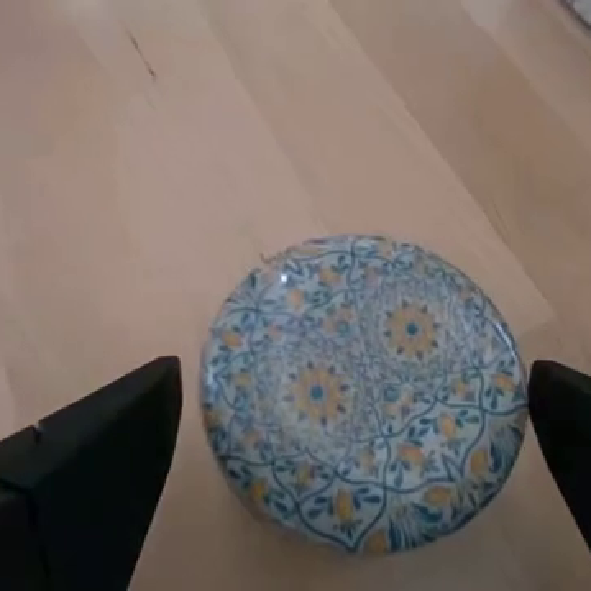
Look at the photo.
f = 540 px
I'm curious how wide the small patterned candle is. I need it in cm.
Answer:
6.3
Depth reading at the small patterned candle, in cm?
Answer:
10.0
